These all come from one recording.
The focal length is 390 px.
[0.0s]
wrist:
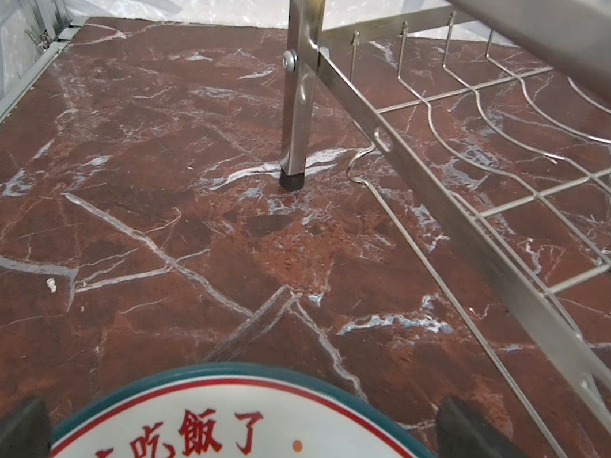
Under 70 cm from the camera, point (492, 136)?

Yes

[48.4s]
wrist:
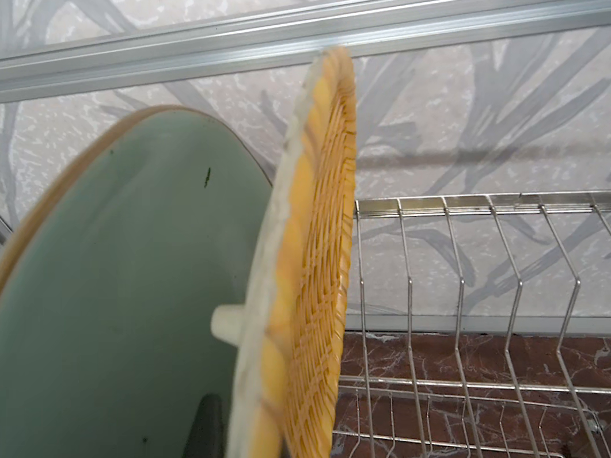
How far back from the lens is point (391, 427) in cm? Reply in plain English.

Estimated at 47.5 cm.

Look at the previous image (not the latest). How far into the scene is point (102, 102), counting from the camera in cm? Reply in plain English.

About 27.9 cm.

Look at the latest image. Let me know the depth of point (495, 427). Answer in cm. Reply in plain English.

Looks like 47.2 cm.

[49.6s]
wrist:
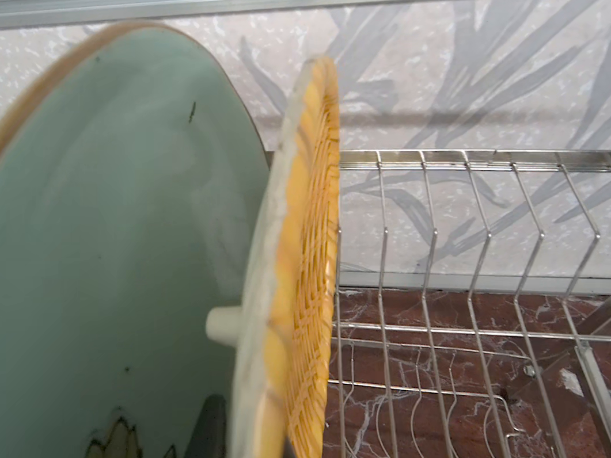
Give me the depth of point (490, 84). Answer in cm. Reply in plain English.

36.6 cm, roughly.

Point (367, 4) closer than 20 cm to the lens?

No

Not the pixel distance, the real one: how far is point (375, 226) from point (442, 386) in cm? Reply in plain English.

The distance is about 18.6 cm.

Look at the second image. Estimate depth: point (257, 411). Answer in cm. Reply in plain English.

About 6.4 cm from the camera.

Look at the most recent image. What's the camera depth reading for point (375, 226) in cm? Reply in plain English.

51.9 cm or so.

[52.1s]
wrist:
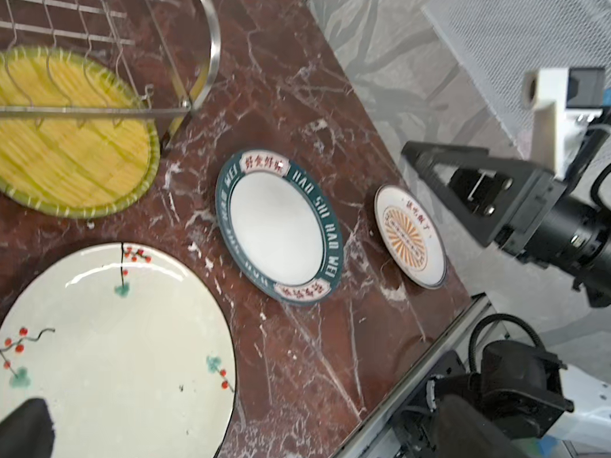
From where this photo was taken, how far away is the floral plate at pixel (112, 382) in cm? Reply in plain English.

Roughly 29.7 cm.

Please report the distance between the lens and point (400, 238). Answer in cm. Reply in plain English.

Point (400, 238) sits about 69.8 cm away.

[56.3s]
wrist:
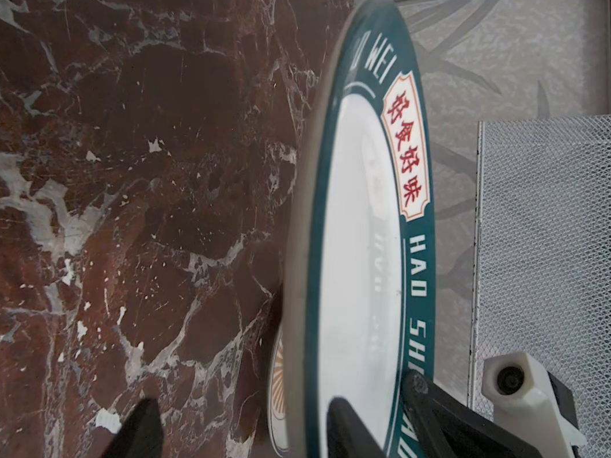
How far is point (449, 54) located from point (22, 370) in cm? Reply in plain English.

roughly 69.1 cm

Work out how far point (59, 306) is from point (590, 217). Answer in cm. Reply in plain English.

About 60.6 cm.

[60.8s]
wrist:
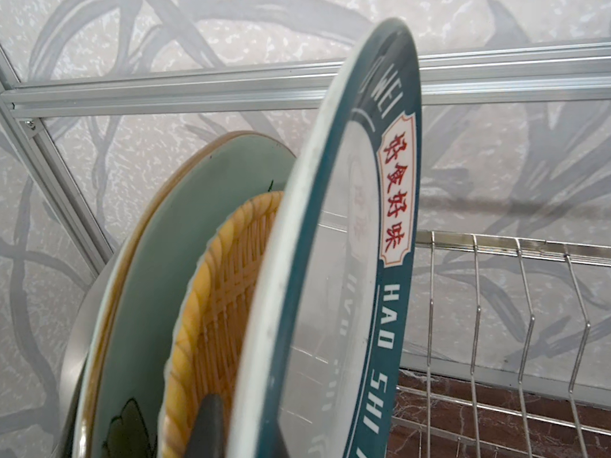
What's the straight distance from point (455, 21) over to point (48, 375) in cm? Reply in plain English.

They're about 65.3 cm apart.

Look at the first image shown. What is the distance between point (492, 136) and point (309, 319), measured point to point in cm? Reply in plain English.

About 19.8 cm, straight-line.

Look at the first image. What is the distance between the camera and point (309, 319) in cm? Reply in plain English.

Estimated at 19.7 cm.

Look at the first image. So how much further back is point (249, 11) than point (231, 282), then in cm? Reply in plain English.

Depth difference is 19.5 cm.

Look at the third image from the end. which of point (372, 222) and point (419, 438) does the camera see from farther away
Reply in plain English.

The more distant is point (372, 222).

